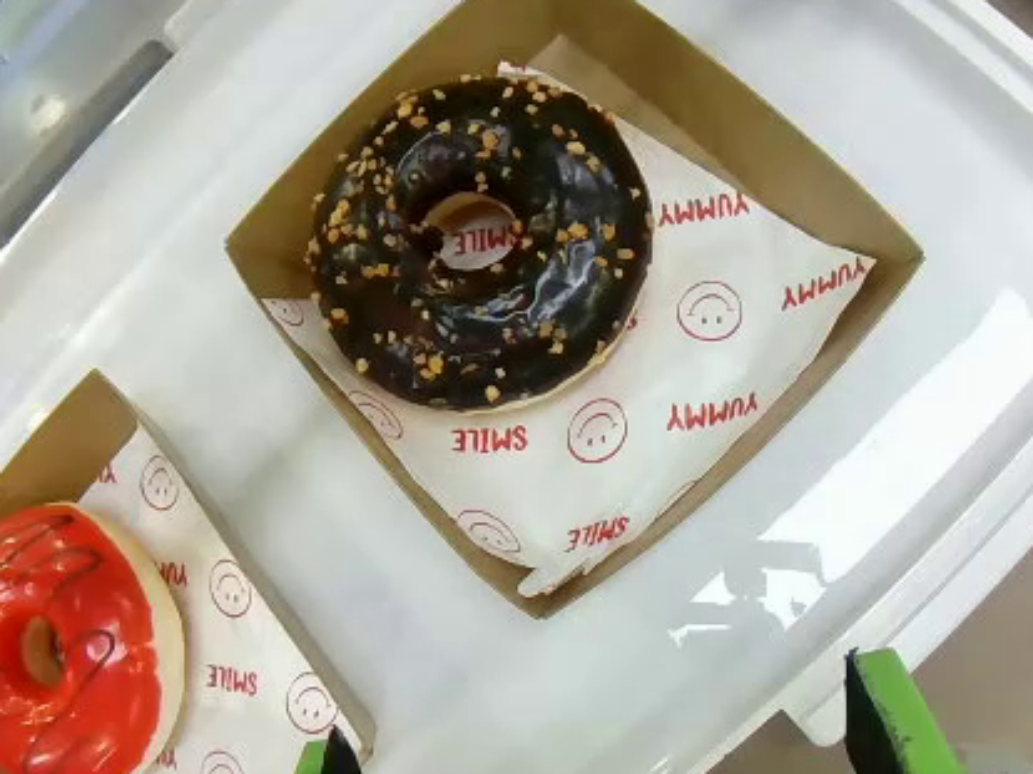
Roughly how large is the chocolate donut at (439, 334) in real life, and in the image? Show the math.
Physical size ≈ 8.9 cm
Edges: (317, 283), (648, 200)
Size in pixels = √((648 - 317)² + (283 - 200)²) = 341 px
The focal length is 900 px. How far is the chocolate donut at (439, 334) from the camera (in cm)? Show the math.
Depth = focal length · physical size / size in pixels = 900 · 8.9 / 341 = 23.5 cm
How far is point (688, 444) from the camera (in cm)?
22.9
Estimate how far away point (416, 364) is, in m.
0.227
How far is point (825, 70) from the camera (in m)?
0.234
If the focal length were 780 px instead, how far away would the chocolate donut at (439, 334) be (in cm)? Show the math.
Depth = focal length · physical size / size in pixels = 780 · 8.9 / 341 = 20.4 cm
